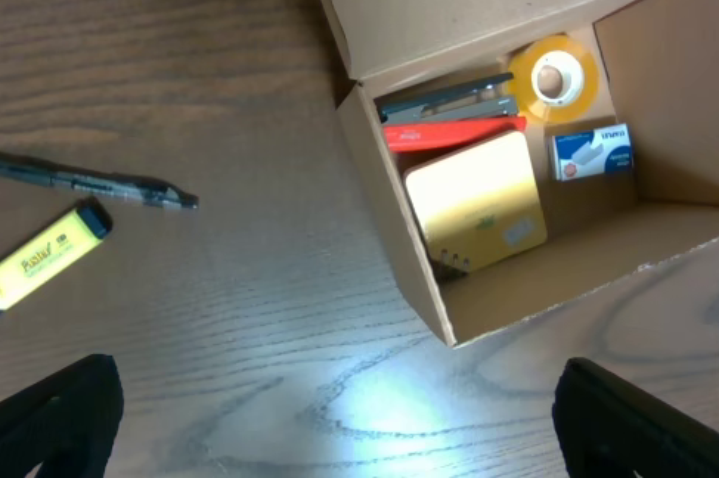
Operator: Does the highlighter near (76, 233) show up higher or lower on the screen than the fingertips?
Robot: higher
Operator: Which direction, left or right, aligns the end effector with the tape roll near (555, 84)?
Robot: right
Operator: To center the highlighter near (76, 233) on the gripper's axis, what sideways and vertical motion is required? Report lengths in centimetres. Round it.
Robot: 16 left, 7 down
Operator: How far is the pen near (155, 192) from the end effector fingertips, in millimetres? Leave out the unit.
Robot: 238
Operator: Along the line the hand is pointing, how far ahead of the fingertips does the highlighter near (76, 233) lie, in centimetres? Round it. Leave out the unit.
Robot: 19
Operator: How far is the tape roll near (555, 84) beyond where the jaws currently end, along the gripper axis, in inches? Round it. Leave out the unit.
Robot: 10
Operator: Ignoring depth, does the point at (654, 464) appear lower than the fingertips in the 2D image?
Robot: yes
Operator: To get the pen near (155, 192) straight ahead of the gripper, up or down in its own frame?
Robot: down
